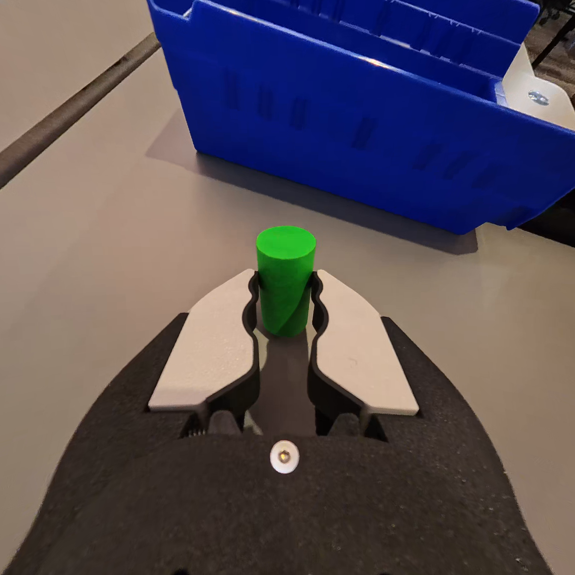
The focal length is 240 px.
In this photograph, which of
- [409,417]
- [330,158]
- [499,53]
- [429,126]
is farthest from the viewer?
[499,53]

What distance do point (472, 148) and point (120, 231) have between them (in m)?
0.246

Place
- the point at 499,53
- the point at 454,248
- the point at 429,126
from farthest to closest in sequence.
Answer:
the point at 499,53 > the point at 454,248 > the point at 429,126

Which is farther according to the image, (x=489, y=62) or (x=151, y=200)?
(x=489, y=62)

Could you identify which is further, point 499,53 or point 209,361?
point 499,53

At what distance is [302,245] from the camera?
0.389 ft

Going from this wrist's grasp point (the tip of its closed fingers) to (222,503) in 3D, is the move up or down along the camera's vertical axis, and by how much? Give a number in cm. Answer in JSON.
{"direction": "down", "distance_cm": 4.6}

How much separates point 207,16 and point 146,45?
0.743 ft

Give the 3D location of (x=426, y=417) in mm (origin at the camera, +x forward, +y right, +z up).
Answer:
(61, 35, -33)

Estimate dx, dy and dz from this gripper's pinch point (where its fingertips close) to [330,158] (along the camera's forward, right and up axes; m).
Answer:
(0.045, 0.034, 0.094)

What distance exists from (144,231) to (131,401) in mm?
151

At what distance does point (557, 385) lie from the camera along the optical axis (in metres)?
0.185

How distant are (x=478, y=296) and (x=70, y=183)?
0.342 m

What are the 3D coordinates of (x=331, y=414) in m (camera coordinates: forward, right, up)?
(0.073, 0.013, -0.038)

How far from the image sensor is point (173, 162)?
210 millimetres

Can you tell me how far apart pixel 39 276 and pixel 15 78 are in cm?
21.3

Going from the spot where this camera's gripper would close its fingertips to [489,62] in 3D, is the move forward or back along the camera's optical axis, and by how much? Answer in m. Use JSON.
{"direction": "forward", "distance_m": 0.113}

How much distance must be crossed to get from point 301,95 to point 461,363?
216 millimetres

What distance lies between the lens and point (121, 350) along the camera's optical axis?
145 mm

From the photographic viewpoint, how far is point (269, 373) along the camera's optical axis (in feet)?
0.504

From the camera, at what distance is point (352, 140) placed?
6.71 inches

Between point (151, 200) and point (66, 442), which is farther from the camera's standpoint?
point (151, 200)

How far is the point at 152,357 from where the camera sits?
7.5cm

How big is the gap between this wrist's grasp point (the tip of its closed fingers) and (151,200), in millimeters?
131

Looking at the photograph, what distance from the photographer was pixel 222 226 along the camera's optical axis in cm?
19.2

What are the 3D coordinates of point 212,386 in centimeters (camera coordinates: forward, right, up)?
(6.7, -2.1, -2.8)

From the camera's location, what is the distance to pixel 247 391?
0.072 m
